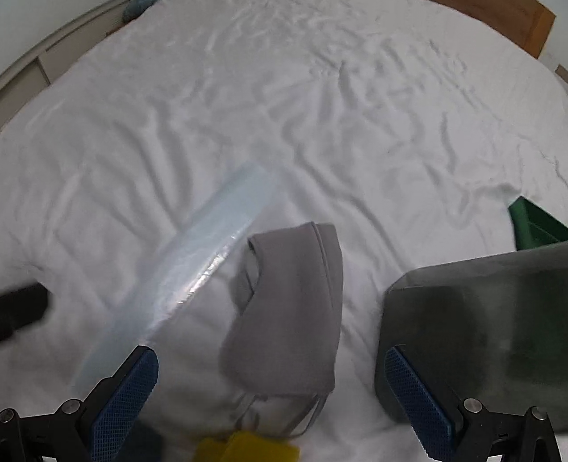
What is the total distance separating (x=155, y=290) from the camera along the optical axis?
0.21 metres

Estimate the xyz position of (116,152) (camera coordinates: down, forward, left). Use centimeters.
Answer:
(-10.7, 29.9, 21.0)

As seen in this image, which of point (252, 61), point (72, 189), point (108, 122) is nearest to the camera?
point (72, 189)

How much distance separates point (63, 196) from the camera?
25.4cm

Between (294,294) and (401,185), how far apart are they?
17.4 centimetres

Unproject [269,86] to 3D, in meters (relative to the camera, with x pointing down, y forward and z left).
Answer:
(-0.225, 0.388, 0.020)

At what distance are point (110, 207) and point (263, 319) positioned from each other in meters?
0.20

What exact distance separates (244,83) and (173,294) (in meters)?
0.34

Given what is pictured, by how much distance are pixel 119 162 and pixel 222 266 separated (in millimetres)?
199

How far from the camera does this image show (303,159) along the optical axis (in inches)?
11.76

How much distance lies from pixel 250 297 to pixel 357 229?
11.6 centimetres

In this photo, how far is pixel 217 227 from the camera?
24.6 centimetres

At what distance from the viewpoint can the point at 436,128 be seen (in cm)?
36.6

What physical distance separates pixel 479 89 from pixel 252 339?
2.602 feet

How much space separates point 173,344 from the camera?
187 millimetres

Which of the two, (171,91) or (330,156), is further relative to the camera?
(171,91)

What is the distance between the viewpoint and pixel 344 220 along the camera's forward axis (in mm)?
257

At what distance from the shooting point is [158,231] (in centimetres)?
24.1

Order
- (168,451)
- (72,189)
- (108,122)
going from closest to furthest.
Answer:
(168,451)
(72,189)
(108,122)

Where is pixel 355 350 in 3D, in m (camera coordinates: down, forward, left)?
(0.090, 0.193, -0.055)

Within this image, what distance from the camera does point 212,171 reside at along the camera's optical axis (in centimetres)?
28.3

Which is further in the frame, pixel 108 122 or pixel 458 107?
pixel 458 107

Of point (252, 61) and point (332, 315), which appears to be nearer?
point (332, 315)
